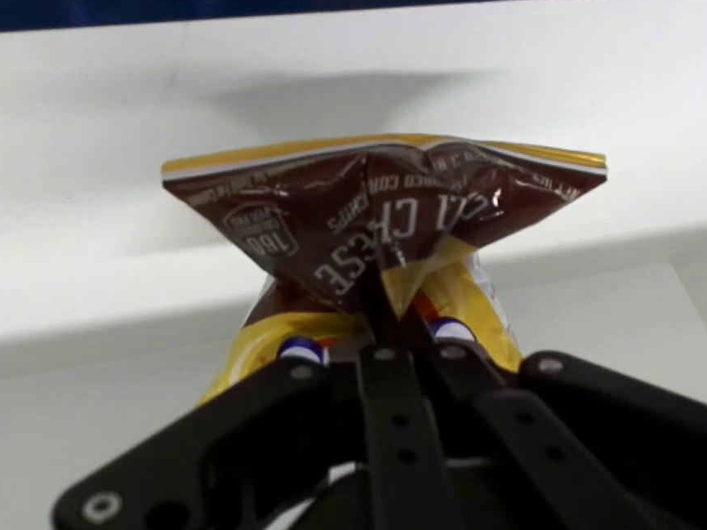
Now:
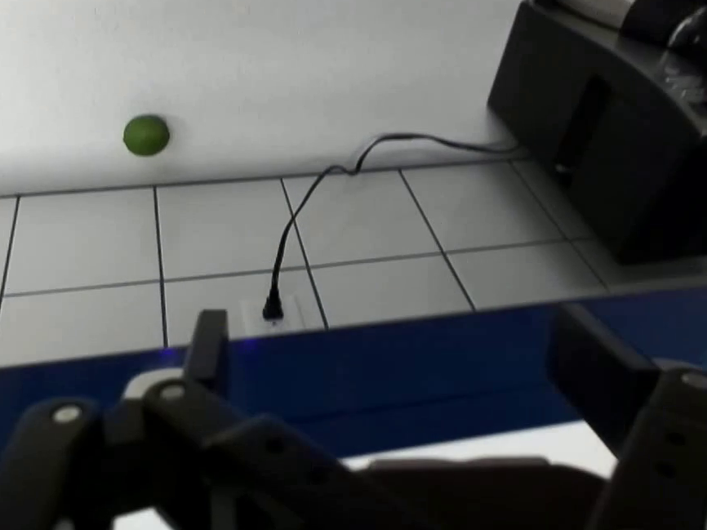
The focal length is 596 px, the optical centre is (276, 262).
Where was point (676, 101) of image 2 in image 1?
out of view
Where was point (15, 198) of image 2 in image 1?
out of view
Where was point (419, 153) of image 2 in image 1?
out of view
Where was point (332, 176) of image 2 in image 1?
out of view
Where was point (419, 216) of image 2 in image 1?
out of view
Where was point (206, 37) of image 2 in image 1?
out of view
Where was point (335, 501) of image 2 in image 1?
on the gripper
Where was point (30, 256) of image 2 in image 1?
out of view
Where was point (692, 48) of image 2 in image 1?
out of view
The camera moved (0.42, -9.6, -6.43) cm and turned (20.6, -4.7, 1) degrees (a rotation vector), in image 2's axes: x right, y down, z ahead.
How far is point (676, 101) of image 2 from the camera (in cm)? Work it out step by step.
Same point in image 1: out of view, so can't triangulate
Depth ~ 61.4 cm
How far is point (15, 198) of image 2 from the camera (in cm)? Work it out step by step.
Same point in image 1: out of view, so can't triangulate
Depth ~ 89.4 cm
